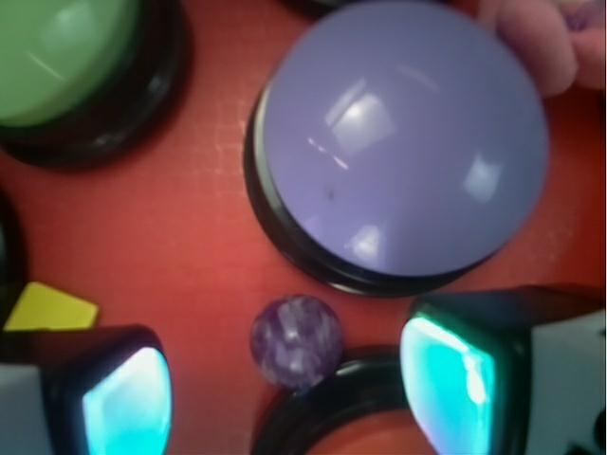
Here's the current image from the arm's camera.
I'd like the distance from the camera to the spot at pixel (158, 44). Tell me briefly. 9.9 centimeters from the camera.
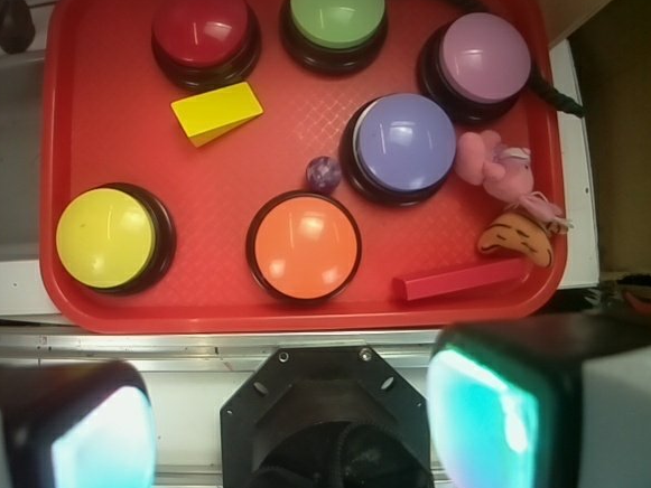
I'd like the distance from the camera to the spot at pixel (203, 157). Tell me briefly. 28.3 centimeters from the camera.
